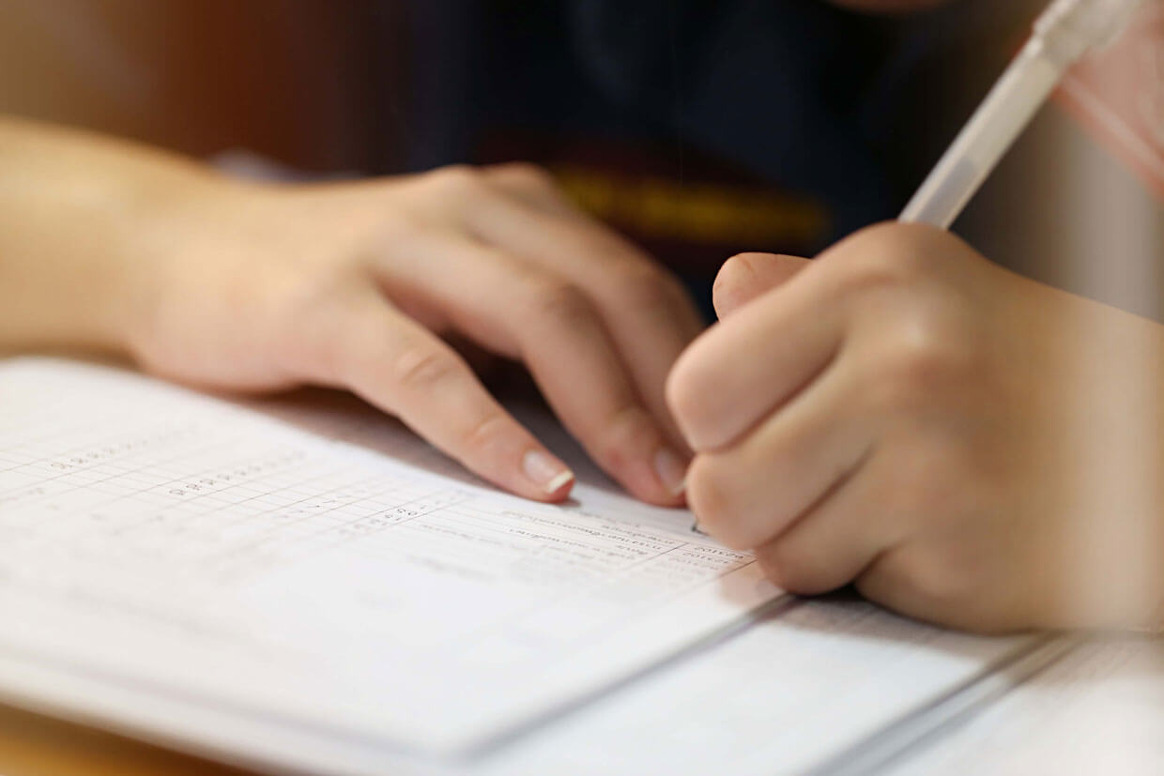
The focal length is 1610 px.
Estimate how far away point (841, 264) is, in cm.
30.9
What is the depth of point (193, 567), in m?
0.306
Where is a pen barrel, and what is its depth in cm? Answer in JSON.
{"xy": [986, 136], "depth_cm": 33.8}
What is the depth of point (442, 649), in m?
0.284
